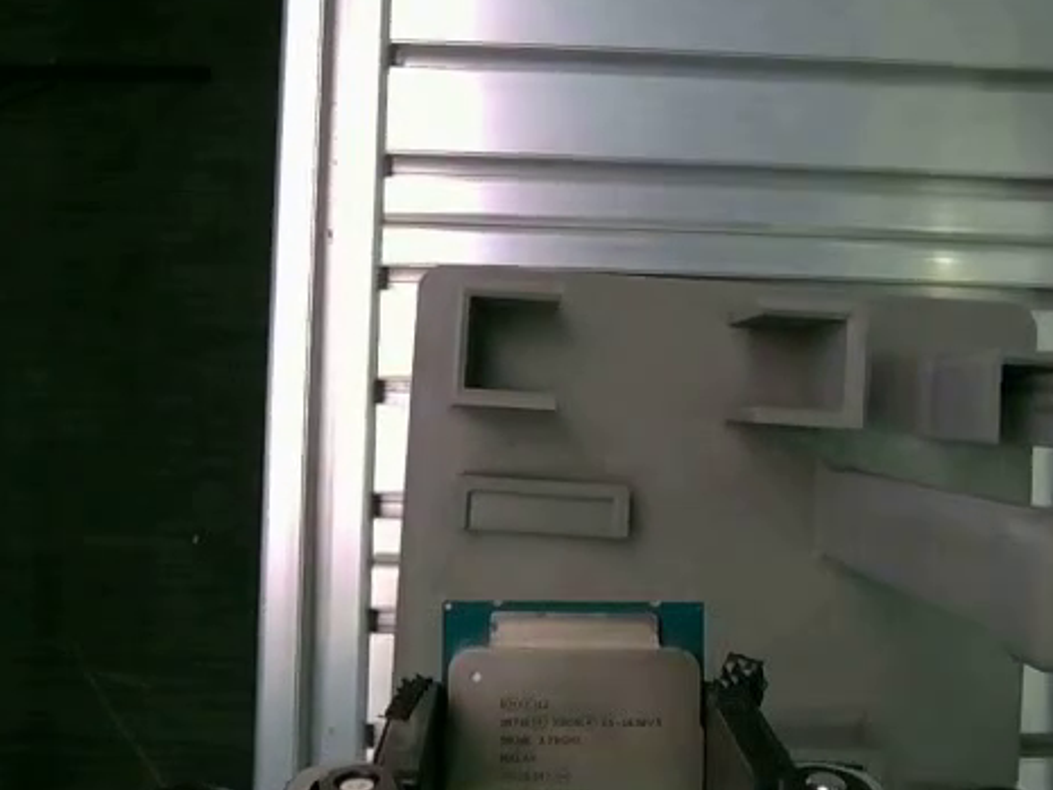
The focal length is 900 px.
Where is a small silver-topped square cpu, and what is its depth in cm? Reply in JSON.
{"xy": [576, 743], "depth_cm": 14.9}
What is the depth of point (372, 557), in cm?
31.3
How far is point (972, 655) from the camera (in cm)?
31.0
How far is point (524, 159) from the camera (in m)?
0.320
